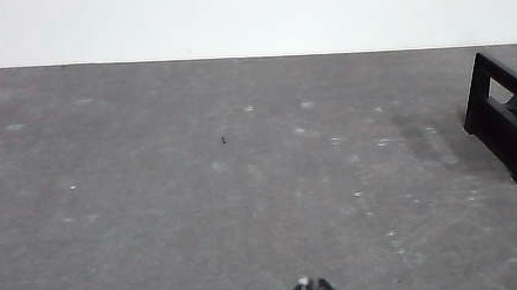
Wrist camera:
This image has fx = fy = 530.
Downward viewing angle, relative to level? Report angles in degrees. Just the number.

26

